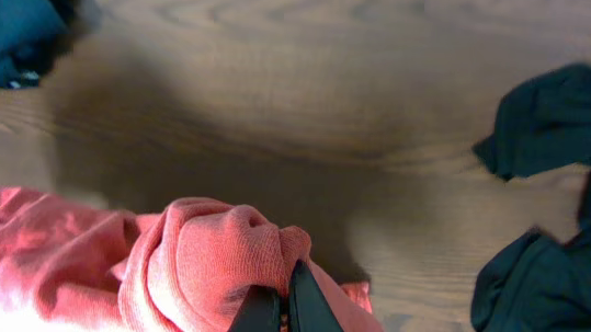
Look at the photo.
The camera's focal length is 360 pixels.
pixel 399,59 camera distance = 54.1 centimeters
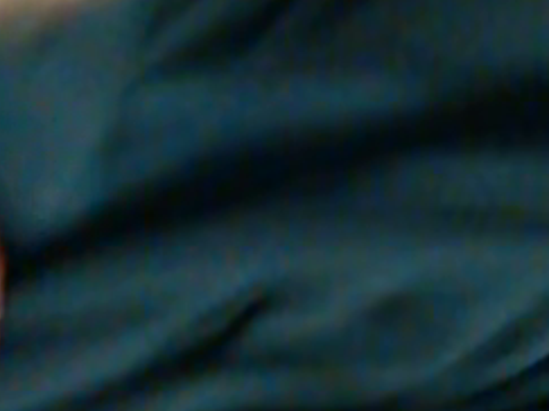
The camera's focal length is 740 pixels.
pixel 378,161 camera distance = 19.7 centimeters
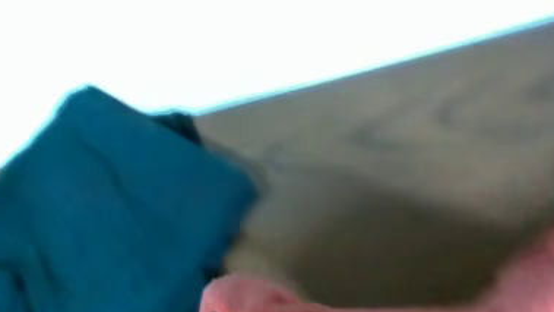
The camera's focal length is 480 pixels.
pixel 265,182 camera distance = 54.5 centimeters
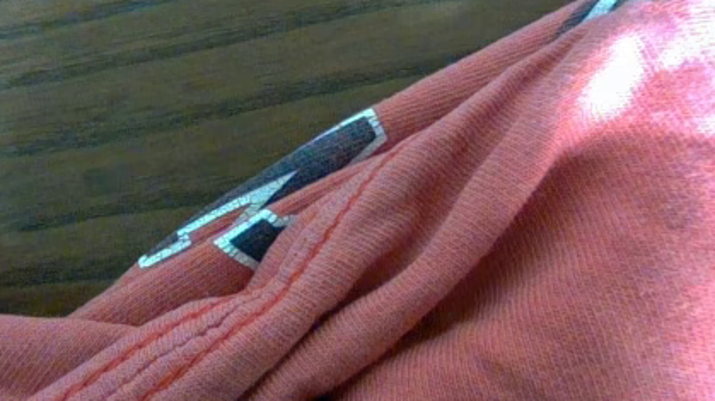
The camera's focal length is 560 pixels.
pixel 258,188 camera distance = 8.8 centimeters
